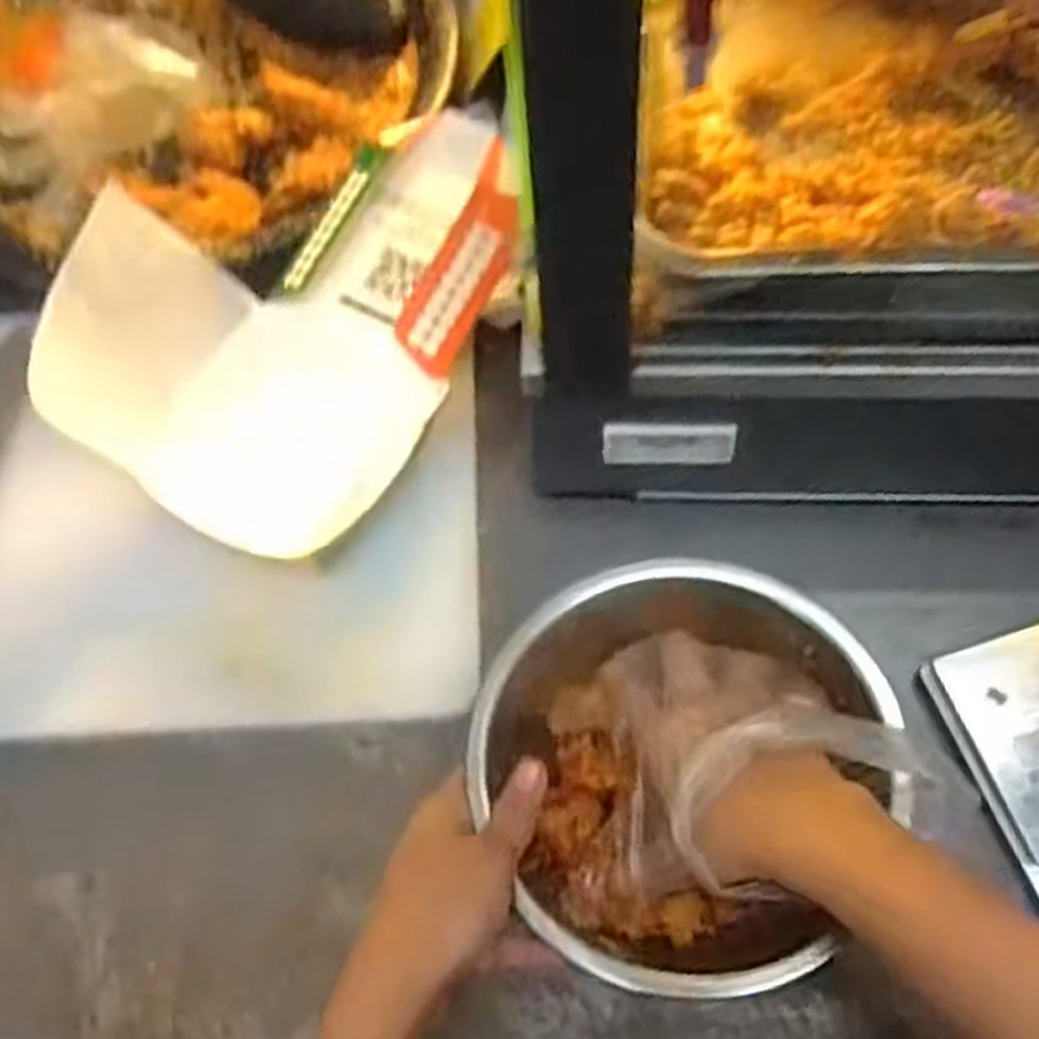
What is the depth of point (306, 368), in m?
0.487
